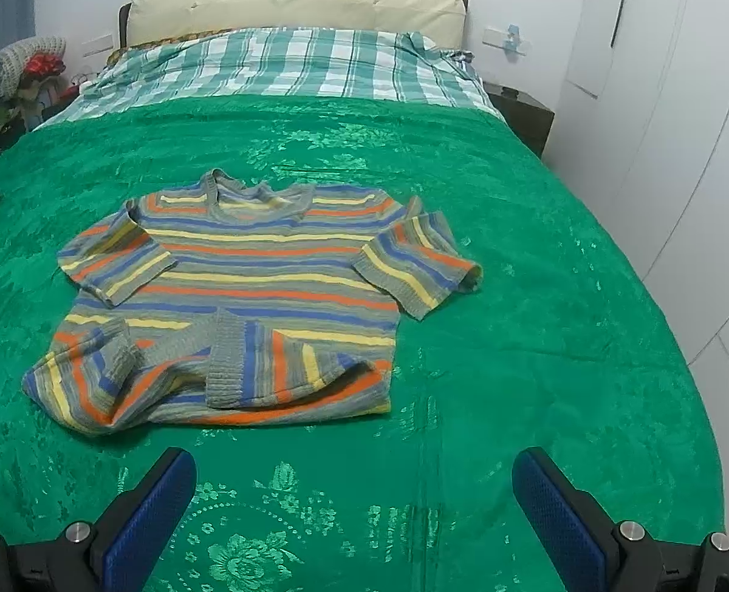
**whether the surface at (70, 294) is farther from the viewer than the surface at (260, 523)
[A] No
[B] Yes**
[B]

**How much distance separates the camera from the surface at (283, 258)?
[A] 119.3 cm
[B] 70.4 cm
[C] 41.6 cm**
[C]

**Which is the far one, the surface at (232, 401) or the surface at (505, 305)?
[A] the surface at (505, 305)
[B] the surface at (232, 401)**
[A]

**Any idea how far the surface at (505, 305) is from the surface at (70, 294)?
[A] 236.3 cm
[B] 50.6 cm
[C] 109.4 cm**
[B]

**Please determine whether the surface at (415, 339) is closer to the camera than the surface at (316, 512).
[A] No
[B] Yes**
[A]

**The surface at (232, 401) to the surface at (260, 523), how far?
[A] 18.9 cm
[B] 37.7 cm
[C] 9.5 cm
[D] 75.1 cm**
[C]

